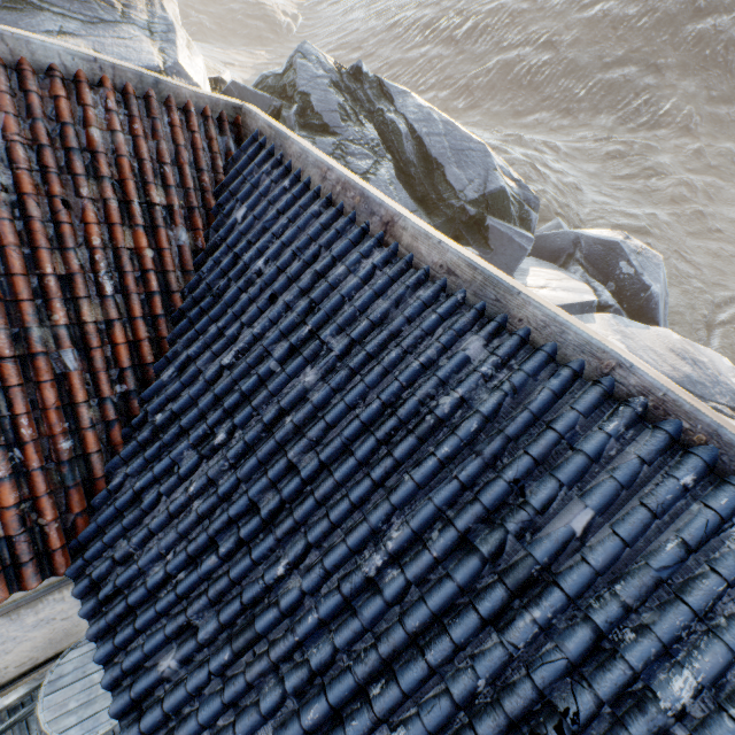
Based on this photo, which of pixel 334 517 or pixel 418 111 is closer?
pixel 334 517

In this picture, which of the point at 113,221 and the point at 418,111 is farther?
the point at 418,111

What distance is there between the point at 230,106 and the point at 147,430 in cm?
366

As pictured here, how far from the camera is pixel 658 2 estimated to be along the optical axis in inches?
2581

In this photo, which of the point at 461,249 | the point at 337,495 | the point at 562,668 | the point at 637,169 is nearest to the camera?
the point at 562,668

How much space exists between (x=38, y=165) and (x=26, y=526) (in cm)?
293

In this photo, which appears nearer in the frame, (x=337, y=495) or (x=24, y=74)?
(x=337, y=495)

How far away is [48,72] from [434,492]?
463cm

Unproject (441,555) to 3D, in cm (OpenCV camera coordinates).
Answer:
(44, 111, 217)

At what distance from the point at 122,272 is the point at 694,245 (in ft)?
183

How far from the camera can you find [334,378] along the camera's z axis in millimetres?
2795

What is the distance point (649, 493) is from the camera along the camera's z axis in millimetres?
1919

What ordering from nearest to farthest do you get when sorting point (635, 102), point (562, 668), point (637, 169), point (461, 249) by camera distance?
point (562, 668) < point (461, 249) < point (637, 169) < point (635, 102)

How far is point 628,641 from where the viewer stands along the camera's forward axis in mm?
1786

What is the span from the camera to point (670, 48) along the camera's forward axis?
64.2 meters

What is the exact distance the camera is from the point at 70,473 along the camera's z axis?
9.87ft

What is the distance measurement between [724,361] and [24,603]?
24165 mm

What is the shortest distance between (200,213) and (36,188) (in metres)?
1.32

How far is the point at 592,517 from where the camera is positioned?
1.96m

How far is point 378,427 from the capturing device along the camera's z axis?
101 inches

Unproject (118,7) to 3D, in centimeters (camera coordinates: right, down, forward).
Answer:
(-913, -1323, 1350)

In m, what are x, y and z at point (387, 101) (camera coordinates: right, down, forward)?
(0.95, -12.60, 17.42)

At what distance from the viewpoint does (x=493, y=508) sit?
215 cm
